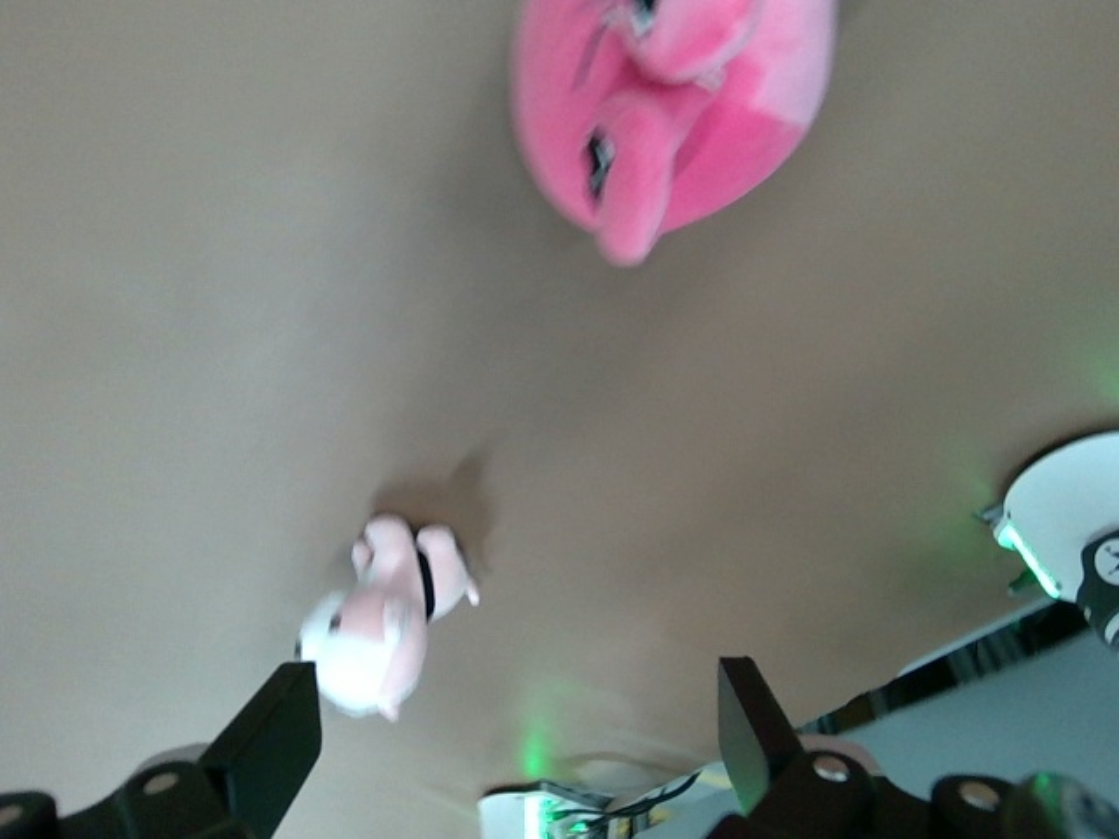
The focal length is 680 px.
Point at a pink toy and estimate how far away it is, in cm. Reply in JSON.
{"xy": [658, 109], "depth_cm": 26.1}
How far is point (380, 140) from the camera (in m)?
0.430
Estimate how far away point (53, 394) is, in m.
0.578
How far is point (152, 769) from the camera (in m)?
0.105
